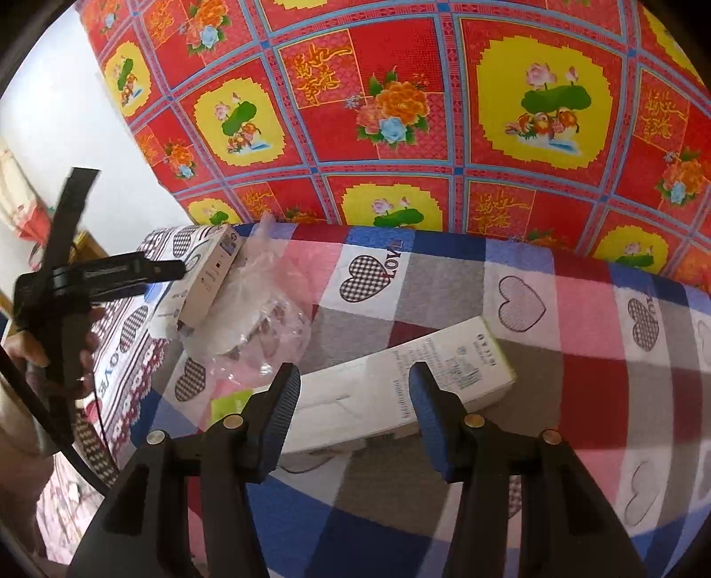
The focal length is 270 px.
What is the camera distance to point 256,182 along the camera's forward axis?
308 millimetres

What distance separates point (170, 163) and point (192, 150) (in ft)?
0.210

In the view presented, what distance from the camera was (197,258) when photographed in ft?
0.949

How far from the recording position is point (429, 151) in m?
0.210

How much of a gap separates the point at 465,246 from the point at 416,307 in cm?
8.8

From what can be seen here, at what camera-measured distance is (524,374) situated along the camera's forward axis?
17.5 centimetres

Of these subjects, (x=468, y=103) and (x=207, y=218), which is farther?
(x=207, y=218)

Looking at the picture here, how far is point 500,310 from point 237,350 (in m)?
0.244

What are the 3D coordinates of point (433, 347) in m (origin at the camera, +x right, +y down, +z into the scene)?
(0.049, 0.031, 0.167)

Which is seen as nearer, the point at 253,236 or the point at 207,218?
the point at 253,236

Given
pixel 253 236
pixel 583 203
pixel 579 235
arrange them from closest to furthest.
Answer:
pixel 583 203
pixel 579 235
pixel 253 236

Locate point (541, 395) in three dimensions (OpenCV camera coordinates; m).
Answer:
(0.139, 0.073, 0.162)

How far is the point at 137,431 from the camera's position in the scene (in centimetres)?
21.9

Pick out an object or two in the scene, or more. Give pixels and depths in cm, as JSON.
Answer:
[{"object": "HP box", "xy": [213, 276], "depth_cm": 28.2}, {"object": "red floral cloth", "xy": [400, 111], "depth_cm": 18.5}, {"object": "bag", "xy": [258, 320], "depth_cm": 25.3}]

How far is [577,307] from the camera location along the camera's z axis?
18.8 cm

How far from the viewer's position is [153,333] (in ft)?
0.829

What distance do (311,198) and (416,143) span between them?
146 millimetres

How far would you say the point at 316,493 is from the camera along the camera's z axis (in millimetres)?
162
